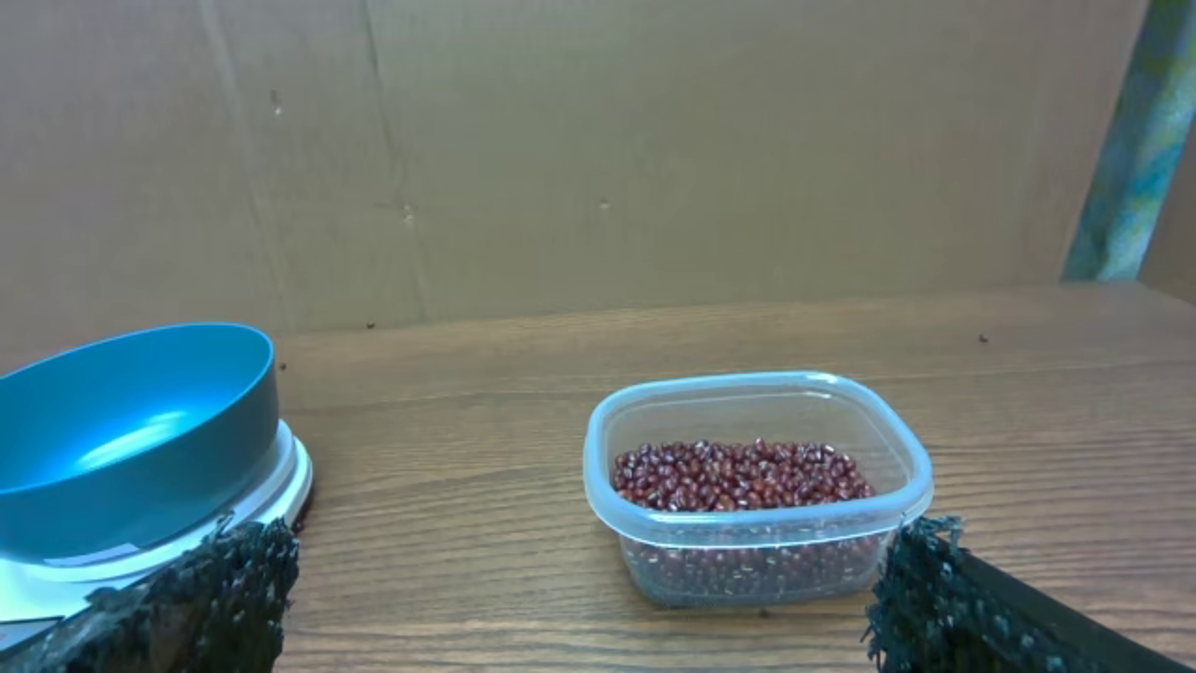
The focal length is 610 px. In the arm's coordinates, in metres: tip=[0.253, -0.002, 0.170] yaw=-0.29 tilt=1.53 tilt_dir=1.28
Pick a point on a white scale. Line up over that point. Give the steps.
White scale: at (43, 589)
Spot straight below the gripper: below the image
Error right in the image ≈ -0.291 m
Error up in the image ≈ 0.145 m
Image right, in the arm's axes = (cos(yaw), sin(yaw)) = (cos(-0.29), sin(-0.29)) = (0.958, -0.286)
Image up, in the arm's axes = (-sin(yaw), cos(yaw)) = (0.286, 0.958)
Move = error right * image right + error up * image up = -0.291 * (0.958, -0.286) + 0.145 * (0.286, 0.958) = (-0.237, 0.222) m
Goal = tip + move = (0.253, -0.002) + (-0.237, 0.222) = (0.016, 0.220) m
Distance to move = sqrt((-0.237)^2 + 0.222^2) = 0.325 m
Lined up to begin with (within 0.02 m)? 0.325 >= 0.02, so no
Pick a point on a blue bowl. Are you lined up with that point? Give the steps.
Blue bowl: at (139, 417)
Spot straight below the gripper: below the image
Error right in the image ≈ -0.307 m
Error up in the image ≈ 0.257 m
Image right, in the arm's axes = (cos(yaw), sin(yaw)) = (cos(-0.29), sin(-0.29)) = (0.958, -0.286)
Image up, in the arm's axes = (-sin(yaw), cos(yaw)) = (0.286, 0.958)
Move = error right * image right + error up * image up = -0.307 * (0.958, -0.286) + 0.257 * (0.286, 0.958) = (-0.221, 0.334) m
Goal = tip + move = (0.253, -0.002) + (-0.221, 0.334) = (0.032, 0.332) m
Distance to move = sqrt((-0.221)^2 + 0.334^2) = 0.400 m
Lined up (within 0.02 m)? 0.400 >= 0.02, so no
